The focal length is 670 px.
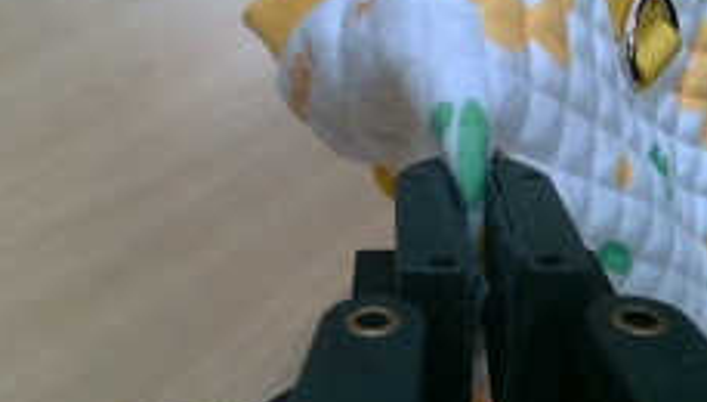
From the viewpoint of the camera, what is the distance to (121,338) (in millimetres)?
255

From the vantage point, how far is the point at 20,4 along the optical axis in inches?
15.08

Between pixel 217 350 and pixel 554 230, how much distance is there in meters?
0.190

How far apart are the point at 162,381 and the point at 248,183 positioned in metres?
0.093

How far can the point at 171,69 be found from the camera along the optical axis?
347 mm

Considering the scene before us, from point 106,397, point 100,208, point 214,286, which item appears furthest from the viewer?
point 100,208

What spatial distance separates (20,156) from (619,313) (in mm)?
303

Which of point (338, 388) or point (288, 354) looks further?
point (288, 354)

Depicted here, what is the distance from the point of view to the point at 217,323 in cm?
25.7

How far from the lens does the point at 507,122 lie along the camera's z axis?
12.8 cm

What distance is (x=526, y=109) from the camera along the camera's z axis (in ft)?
0.429

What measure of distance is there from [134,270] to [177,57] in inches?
5.10

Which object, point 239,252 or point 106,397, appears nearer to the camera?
point 106,397

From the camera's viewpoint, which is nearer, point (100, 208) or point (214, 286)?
point (214, 286)

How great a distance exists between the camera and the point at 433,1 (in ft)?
0.424

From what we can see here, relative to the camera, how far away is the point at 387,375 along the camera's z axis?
0.204 feet

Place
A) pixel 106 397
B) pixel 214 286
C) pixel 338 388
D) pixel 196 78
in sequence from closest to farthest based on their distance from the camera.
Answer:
pixel 338 388, pixel 106 397, pixel 214 286, pixel 196 78

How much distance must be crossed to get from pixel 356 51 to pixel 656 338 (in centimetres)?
9.1

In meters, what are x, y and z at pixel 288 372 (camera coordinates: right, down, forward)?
(-0.023, 0.061, 0.245)

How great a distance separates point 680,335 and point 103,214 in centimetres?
26.4

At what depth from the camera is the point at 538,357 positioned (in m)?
0.078

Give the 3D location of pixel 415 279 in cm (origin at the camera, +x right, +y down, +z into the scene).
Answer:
(0.7, 0.9, 7.6)

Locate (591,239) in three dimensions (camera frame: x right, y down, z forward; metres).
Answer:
(0.049, 0.008, 0.134)
